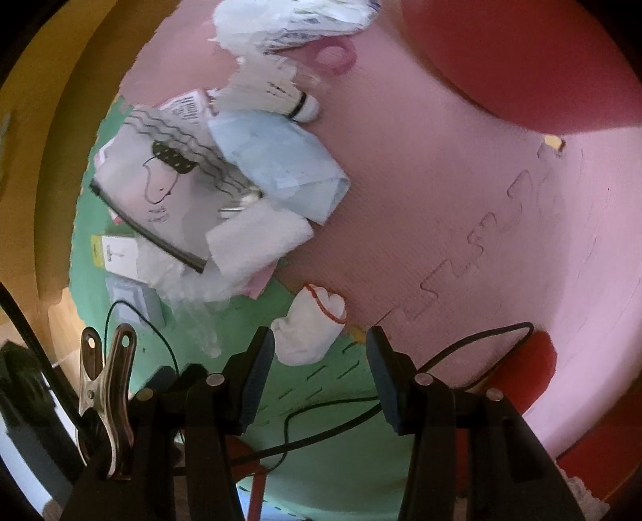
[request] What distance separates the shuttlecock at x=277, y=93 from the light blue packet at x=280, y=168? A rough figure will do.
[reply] 6 cm.
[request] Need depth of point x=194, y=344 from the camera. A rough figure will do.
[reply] 28 cm.
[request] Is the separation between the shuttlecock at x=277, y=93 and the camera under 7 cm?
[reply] No.
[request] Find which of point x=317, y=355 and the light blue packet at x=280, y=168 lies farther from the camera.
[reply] Point x=317, y=355.
